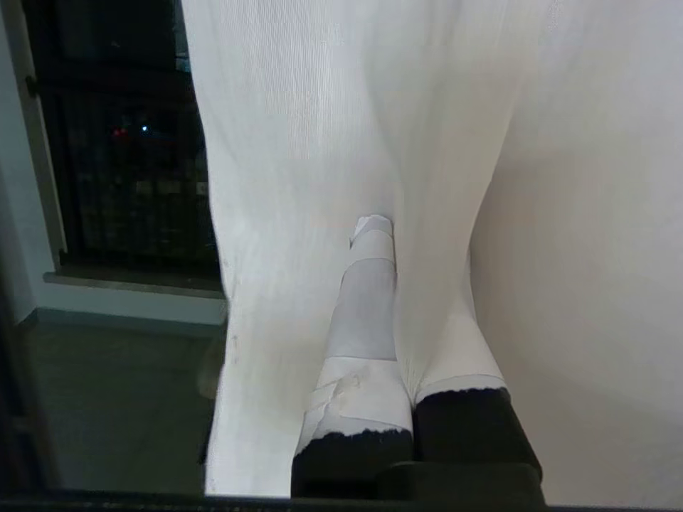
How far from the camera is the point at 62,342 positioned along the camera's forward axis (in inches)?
81.68

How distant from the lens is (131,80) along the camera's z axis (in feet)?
5.801

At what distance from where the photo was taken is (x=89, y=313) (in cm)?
222.9

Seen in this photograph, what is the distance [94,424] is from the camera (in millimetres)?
1726

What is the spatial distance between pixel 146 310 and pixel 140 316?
0.155 ft

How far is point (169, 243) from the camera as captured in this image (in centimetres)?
214.2

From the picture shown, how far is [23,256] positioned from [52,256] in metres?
0.106

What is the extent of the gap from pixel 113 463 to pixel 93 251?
0.998 meters

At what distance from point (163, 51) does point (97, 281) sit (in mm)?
1075

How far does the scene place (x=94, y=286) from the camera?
7.061ft

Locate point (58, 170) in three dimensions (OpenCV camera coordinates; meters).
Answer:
(-1.182, -0.358, 1.934)

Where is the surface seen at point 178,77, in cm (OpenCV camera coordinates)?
(-62.0, -68.3, 175.9)

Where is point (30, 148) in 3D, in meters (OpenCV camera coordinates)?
(-1.239, -0.430, 1.846)

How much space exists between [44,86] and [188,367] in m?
1.251

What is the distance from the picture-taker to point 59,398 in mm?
1815

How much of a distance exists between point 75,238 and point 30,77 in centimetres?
69.7

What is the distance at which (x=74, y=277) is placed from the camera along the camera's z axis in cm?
210.9

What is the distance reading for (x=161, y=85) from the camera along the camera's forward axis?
1777mm
